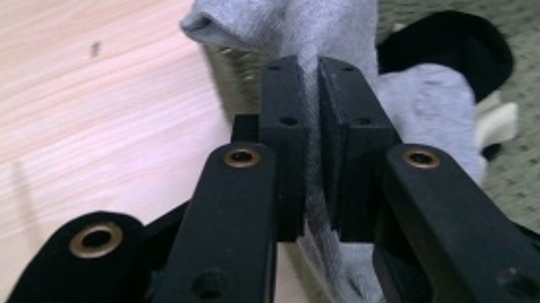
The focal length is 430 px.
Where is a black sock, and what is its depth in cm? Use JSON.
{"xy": [454, 40], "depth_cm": 31.6}
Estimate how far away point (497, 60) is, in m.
0.299
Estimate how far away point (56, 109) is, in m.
0.330
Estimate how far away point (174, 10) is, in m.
0.367
